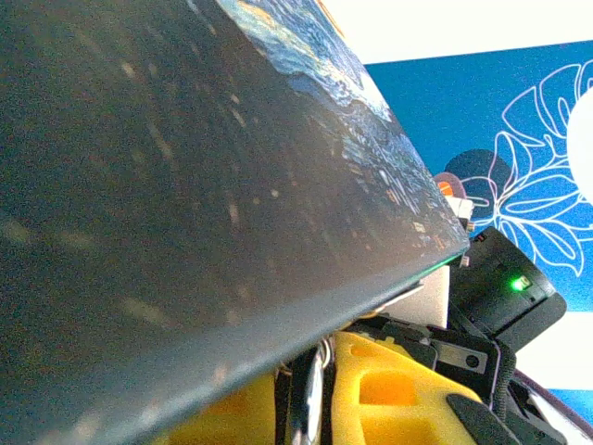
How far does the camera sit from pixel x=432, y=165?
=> Approximately 592 mm.
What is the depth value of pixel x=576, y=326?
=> Approximately 578 mm.
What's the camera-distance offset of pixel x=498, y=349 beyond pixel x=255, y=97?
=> Approximately 104 mm.
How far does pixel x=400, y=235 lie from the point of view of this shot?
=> Approximately 93 mm.
